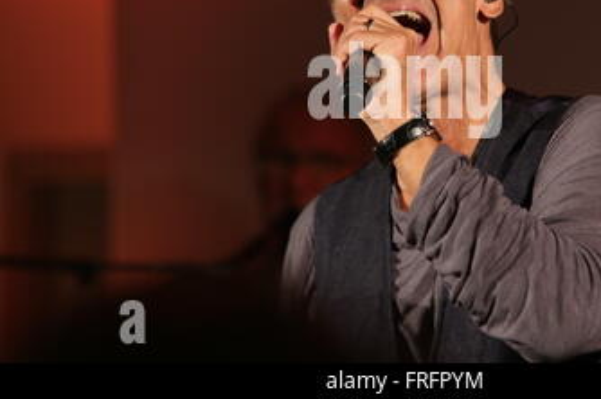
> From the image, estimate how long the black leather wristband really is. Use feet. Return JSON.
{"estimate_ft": 0.2}
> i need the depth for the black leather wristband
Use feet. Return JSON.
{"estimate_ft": 6.6}
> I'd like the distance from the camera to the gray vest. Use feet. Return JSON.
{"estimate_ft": 7.5}
